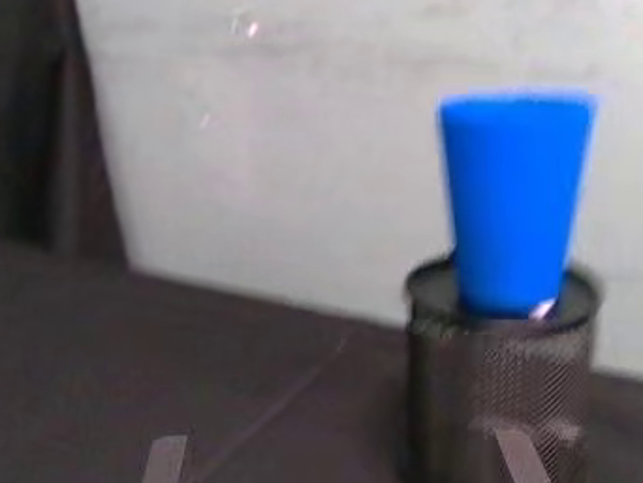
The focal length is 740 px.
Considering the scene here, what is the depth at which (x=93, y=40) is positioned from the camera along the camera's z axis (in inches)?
38.89

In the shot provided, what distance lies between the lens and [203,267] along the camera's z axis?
1.010 metres

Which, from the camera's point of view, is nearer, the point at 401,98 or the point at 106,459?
the point at 106,459

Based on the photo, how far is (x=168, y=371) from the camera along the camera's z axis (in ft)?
1.534

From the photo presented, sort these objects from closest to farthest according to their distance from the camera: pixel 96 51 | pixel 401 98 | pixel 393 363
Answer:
pixel 393 363
pixel 401 98
pixel 96 51

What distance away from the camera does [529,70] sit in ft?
2.260

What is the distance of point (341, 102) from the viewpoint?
80.8 cm

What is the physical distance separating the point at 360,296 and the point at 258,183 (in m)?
0.185

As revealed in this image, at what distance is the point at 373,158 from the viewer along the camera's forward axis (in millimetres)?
810

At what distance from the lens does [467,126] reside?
0.289m

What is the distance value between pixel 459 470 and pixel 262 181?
621 mm

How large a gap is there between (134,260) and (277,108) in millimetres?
367

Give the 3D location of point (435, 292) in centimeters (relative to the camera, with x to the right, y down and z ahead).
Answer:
(5.0, 2.2, 32.9)

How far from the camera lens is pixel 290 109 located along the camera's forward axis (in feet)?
2.786

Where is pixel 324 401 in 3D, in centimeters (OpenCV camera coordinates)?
(0.1, 9.1, 42.7)

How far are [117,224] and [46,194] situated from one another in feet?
0.334

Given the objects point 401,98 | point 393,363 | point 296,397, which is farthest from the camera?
point 401,98

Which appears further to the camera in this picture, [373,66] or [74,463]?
[373,66]

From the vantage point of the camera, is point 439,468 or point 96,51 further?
point 96,51

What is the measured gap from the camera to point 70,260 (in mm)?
667

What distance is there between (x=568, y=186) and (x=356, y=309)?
605mm

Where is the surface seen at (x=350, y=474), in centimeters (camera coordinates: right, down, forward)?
(1.4, 11.2, 36.3)

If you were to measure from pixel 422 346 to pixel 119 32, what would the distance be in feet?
2.546
